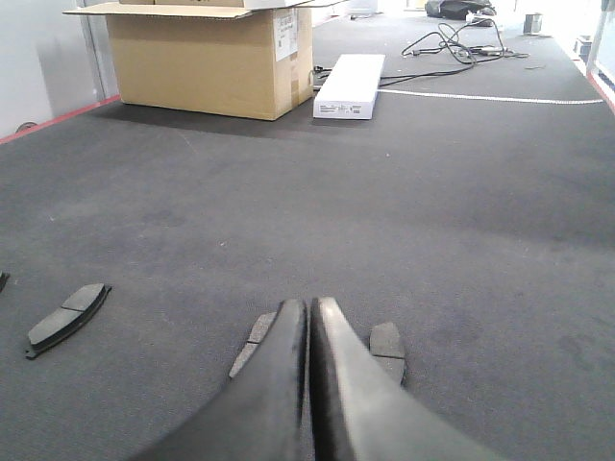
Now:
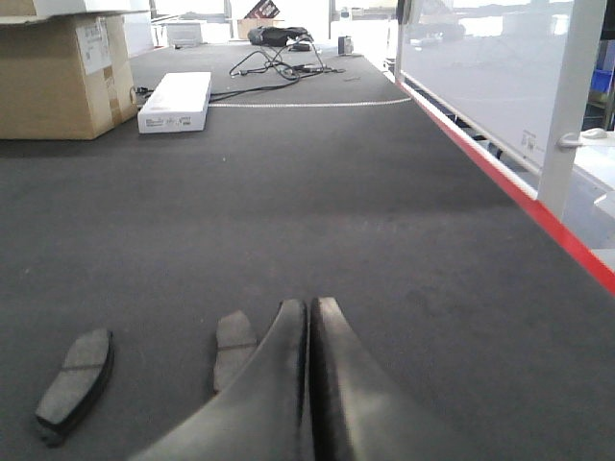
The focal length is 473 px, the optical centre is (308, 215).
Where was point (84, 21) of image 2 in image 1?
[280, 12]
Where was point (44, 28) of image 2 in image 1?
[248, 20]
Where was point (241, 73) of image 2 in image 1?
[414, 53]
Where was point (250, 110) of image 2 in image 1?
[418, 100]
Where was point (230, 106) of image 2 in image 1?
[399, 93]
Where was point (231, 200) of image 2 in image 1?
[391, 201]
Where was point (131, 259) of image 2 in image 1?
[301, 249]
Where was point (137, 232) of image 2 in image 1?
[307, 223]
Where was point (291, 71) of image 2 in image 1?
[467, 53]
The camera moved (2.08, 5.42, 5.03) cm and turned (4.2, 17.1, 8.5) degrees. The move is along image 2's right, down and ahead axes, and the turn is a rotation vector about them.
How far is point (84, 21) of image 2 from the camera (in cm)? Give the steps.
Match in image 1: (280, 12)
Lens distortion: small
Without the rotation = (280, 12) rotated by (-4.2, -17.1, -8.5) degrees = (105, 56)
Disparity in y = 56 − 21 = 35 px
Pixels from centre = 56 − 215 = -159 px
Depth = (focal length × move down − pixels from centre × move ahead) / disparity = (473 × 5.42 − (-159) × 5.03) / 35 = (2563.66 − (-799.77)) / 35 = 3363.43 / 35 = 96.1 cm
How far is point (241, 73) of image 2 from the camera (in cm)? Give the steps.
Match in image 1: (414, 53)
Lens distortion: small
Without the rotation = (414, 53) rotated by (-4.2, -17.1, -8.5) degrees = (249, 90)
Disparity in y = 90 − 73 = 17 px
Pixels from centre = 90 − 215 = -125 px
Depth = (focal length × move down − pixels from centre × move ahead) / disparity = (473 × 5.42 − (-125) × 5.03) / 17 = (2563.66 − (-628.75)) / 17 = 3192.41 / 17 = 187.8 cm
